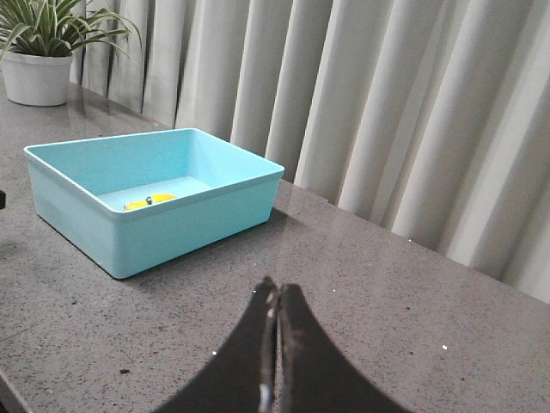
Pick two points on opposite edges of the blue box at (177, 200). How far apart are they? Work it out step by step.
Real size ≈ 35.2 cm
Opposite edges: (42, 216), (276, 189)
Size in the image = √((276 − 42)² + (216 − 189)²) = 236 px
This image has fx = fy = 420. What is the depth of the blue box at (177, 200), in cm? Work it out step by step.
Distance from the camera = focal length × real size / size in the image = 420 × 35.2 / 236 = 62.6 cm
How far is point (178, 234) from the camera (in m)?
0.568
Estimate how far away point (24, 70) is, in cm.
106.0
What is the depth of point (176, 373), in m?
0.414
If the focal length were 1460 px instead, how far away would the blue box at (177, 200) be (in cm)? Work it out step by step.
Distance from the camera = focal length × real size / size in the image = 1460 × 35.2 / 236 = 217.8 cm
